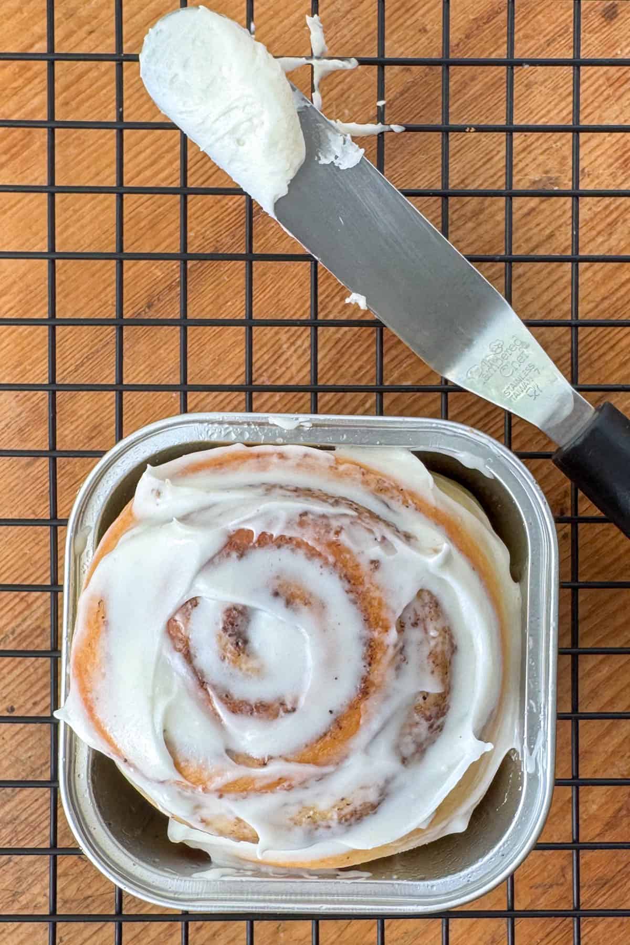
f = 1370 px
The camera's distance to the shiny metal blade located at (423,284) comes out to 29.9 cm.
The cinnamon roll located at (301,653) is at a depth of 26.6 cm.
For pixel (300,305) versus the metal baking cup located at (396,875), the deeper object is pixel (300,305).
